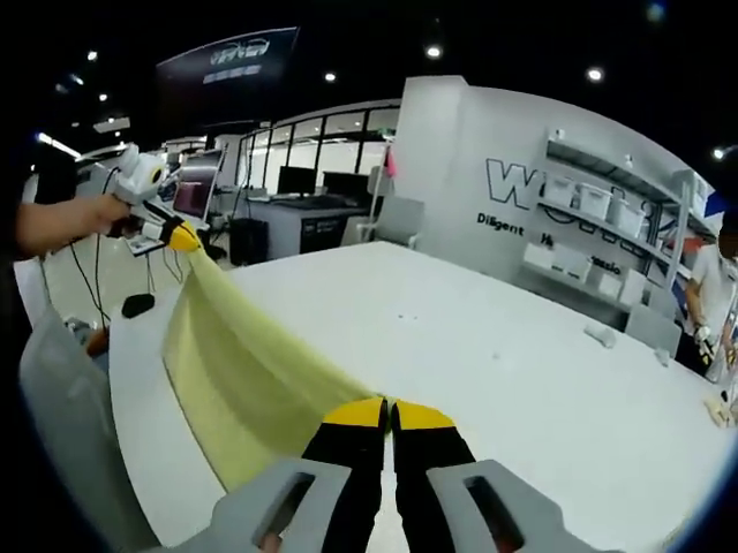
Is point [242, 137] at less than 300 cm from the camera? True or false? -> false
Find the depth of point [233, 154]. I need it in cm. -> 492 cm
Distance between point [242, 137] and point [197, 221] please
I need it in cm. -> 667 cm
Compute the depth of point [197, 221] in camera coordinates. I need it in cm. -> 55 cm
